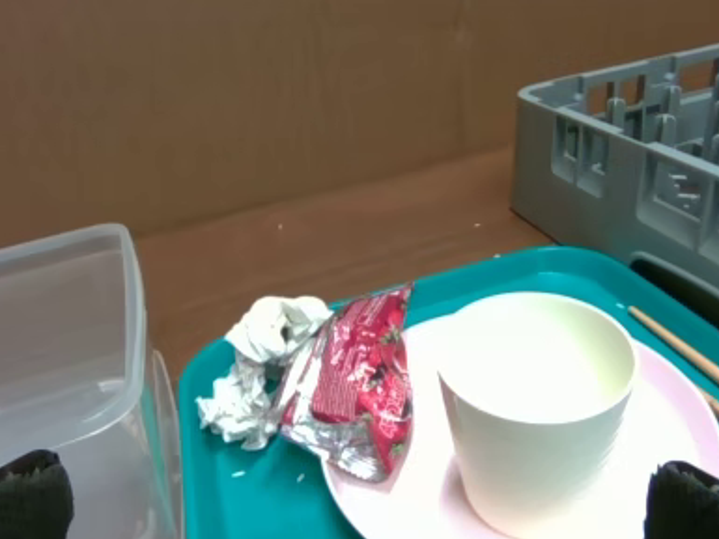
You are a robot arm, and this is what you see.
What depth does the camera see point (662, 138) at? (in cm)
Estimated at 56.7 centimeters.

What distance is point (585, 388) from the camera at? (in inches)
9.8 inches, roughly.

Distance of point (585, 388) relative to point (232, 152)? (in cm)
Approximately 44.0 centimeters.

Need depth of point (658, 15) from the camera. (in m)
I'd say 0.672 meters.

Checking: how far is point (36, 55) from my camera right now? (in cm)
About 50.9 centimeters from the camera.

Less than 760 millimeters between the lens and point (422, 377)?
Yes

